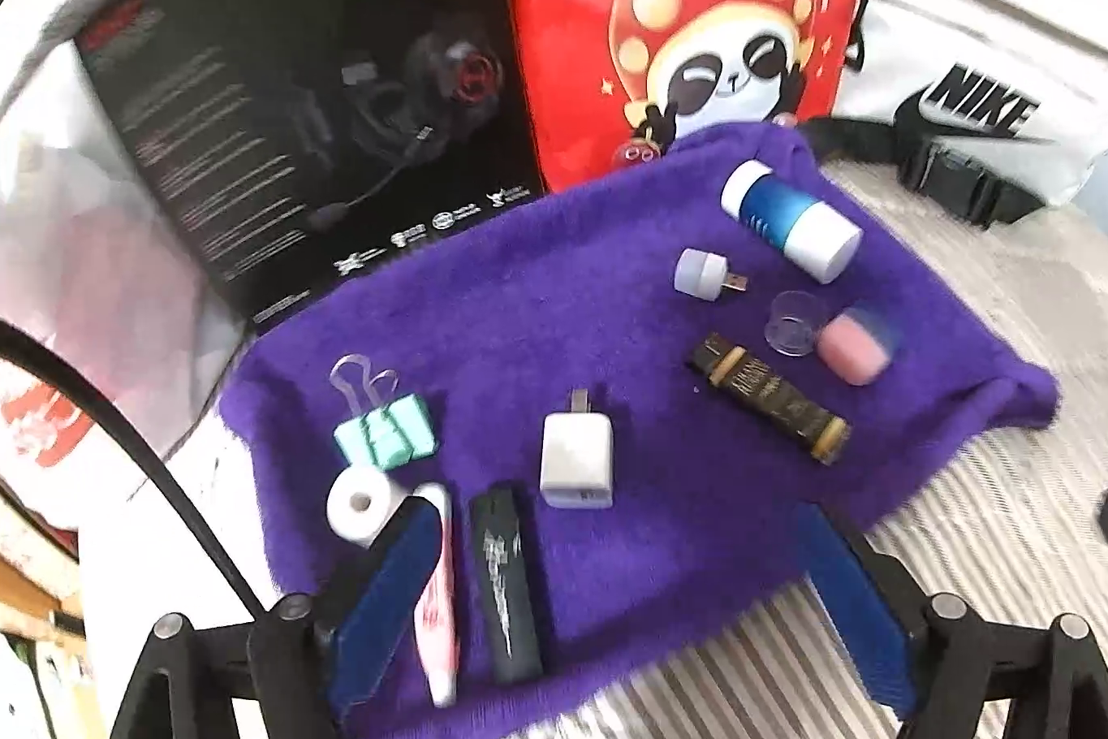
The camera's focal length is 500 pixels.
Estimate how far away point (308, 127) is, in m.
0.185
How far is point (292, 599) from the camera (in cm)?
6.4
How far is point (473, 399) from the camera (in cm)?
22.5
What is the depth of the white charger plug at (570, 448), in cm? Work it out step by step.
Actual span ≈ 2.6 cm
Edges: (542, 448), (612, 448)
Span in the image = 612 − 542 = 70 px
Distance from the camera = focal length × actual span ÷ span in the image = 500 × 2.6 ÷ 70 = 18.6 cm
